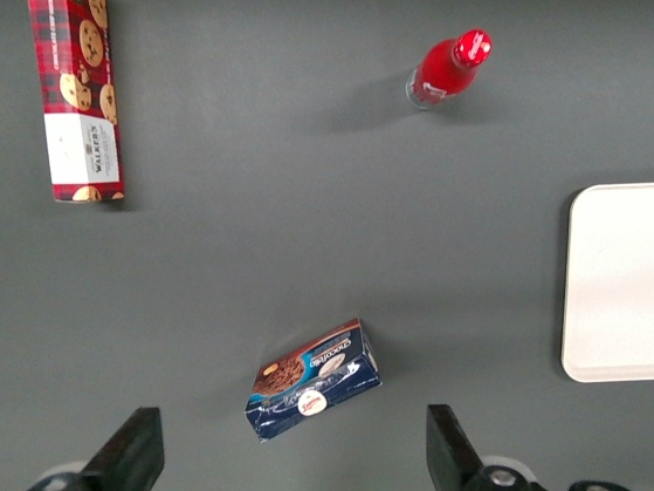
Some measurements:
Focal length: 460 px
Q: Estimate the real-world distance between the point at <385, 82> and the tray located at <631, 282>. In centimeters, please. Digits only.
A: 41.7
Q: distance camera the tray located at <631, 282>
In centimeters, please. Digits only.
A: 60.0
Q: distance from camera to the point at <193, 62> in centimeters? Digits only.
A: 55.5
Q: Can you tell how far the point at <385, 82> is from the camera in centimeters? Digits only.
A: 56.1
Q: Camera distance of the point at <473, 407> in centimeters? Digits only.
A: 62.5
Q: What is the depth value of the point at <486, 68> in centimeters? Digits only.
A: 56.0
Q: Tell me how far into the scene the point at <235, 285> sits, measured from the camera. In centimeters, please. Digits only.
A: 59.3
